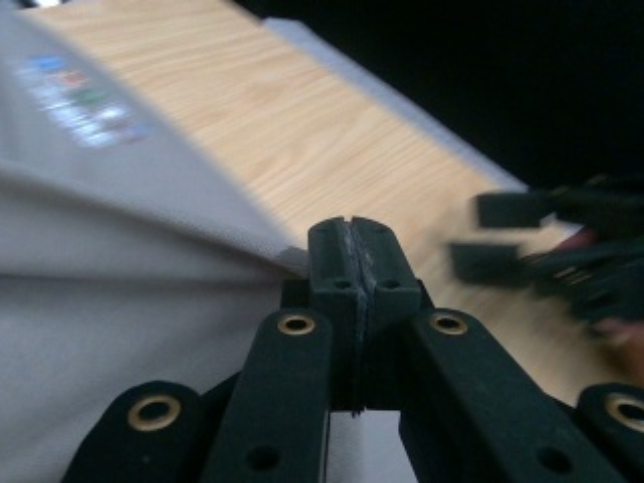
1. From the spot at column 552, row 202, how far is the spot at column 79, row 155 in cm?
27.6 cm
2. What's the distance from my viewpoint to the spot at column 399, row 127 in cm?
37.4 cm
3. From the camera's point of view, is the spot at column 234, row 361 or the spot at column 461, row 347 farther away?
The spot at column 234, row 361
